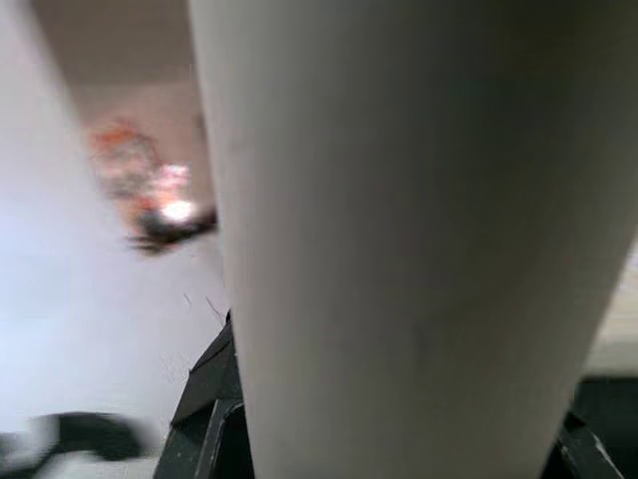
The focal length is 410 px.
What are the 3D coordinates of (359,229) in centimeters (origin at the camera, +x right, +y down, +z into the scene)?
(0.5, -0.1, 4.6)

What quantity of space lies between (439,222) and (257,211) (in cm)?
2.3

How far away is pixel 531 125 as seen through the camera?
0.041 m

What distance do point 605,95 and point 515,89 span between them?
0.010 meters

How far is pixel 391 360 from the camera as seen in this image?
0.052 metres

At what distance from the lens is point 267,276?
0.055 metres

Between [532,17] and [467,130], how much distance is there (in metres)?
0.012

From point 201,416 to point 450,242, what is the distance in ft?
0.158

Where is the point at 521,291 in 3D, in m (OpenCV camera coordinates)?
(0.025, 0.007, 0.048)

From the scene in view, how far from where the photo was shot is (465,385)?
0.176ft

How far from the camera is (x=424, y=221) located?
45mm

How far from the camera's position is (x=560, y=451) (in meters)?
0.065

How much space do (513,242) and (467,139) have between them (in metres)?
0.014

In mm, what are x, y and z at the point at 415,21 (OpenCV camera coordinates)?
(9, -21, 39)

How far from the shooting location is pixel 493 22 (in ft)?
0.126

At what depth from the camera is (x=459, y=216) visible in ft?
0.145

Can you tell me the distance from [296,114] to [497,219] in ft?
0.082

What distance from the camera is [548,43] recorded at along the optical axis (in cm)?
3.9
